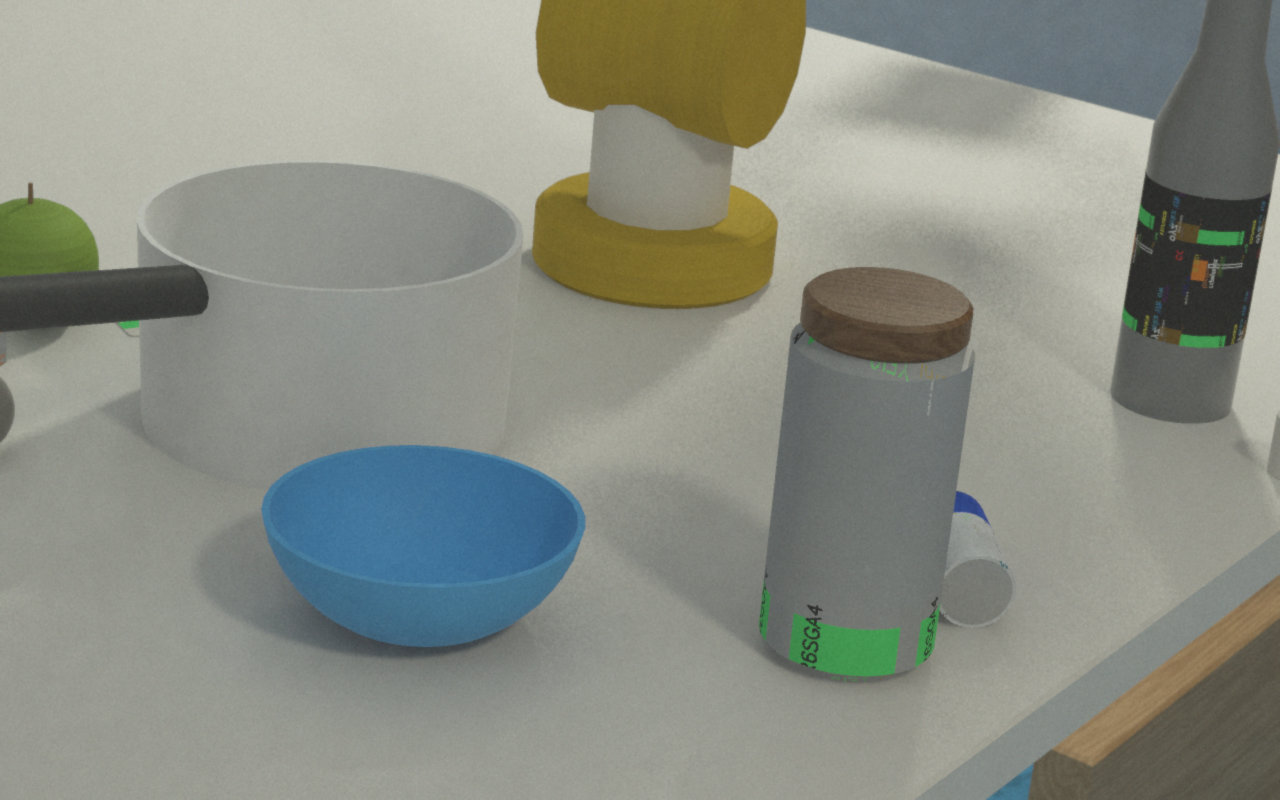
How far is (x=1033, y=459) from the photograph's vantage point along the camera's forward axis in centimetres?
123.7

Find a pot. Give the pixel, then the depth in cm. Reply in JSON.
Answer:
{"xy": [298, 349], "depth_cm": 111.2}

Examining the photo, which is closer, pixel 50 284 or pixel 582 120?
pixel 50 284

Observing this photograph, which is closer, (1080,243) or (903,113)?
(1080,243)

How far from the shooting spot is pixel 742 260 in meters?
1.381

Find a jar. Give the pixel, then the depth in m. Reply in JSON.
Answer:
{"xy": [867, 472], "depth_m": 0.986}

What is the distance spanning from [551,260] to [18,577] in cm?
42.0

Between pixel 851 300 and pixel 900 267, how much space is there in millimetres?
481

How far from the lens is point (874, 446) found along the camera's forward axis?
982 mm

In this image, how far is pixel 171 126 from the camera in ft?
5.208

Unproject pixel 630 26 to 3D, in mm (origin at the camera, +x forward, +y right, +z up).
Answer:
(1338, -5, 188)

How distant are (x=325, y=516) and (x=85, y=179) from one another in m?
0.488

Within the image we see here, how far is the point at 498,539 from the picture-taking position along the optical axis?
3.541 ft

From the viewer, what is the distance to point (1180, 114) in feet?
4.091

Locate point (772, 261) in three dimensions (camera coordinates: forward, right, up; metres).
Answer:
(1.415, 0.070, 0.074)

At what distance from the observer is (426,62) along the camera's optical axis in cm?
175.3

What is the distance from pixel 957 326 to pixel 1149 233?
0.324m

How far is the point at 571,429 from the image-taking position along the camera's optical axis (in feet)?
4.024
